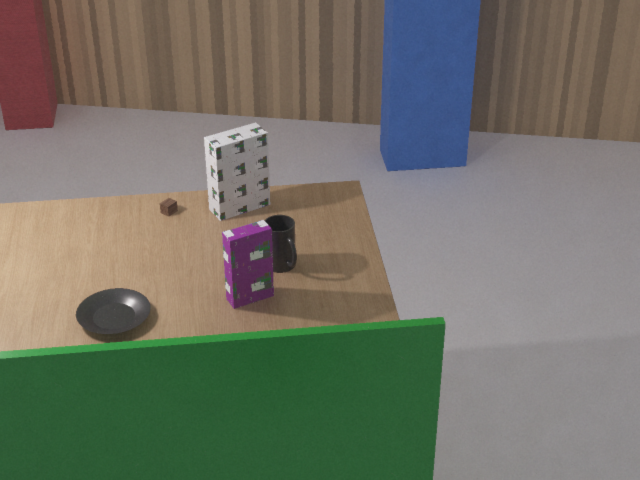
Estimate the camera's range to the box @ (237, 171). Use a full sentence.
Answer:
The distance between the camera and the box @ (237, 171) comes out to 2.63 m.
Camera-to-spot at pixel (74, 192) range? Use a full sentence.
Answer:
The picture puts the spot at pixel (74, 192) at a depth of 4.51 m.
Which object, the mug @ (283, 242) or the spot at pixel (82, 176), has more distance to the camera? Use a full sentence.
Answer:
Between the mug @ (283, 242) and the spot at pixel (82, 176), the more distant from the lens is the spot at pixel (82, 176).
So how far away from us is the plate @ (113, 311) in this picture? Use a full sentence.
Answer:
The distance from the camera to the plate @ (113, 311) is 2.37 m.
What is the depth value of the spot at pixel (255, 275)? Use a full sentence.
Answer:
The camera is separated from the spot at pixel (255, 275) by 2.37 m.
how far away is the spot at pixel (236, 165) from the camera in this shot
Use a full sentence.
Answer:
The camera sees the spot at pixel (236, 165) at a depth of 2.62 m.
